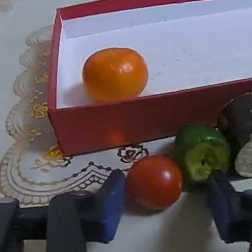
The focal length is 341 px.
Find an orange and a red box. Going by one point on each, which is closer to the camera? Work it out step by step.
Orange: at (114, 74), depth ≈ 21.0 cm
Red box: at (131, 121), depth ≈ 18.8 cm
Comparison: 18.8 < 21.0
Closer: red box
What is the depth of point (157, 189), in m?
0.143
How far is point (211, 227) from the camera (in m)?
0.147
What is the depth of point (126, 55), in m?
0.217
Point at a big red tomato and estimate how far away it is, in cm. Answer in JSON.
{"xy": [154, 181], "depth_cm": 14.2}
